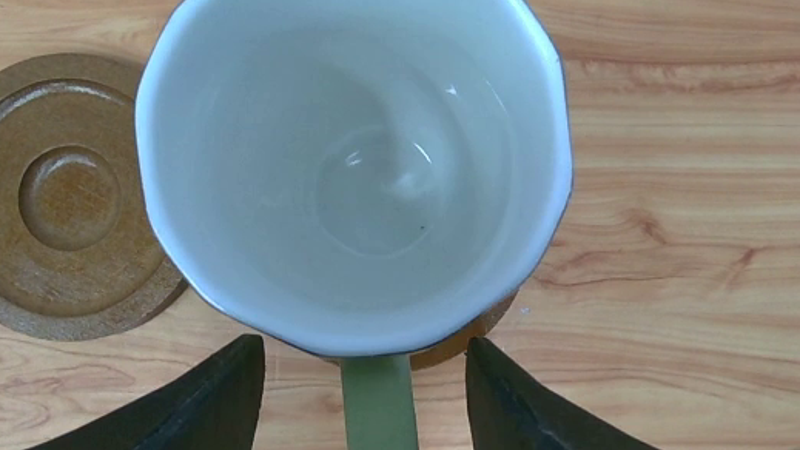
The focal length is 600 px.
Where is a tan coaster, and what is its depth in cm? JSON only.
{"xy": [45, 239], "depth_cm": 23.0}
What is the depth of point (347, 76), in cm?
12.3
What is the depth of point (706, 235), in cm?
23.0
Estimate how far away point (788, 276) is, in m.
0.23
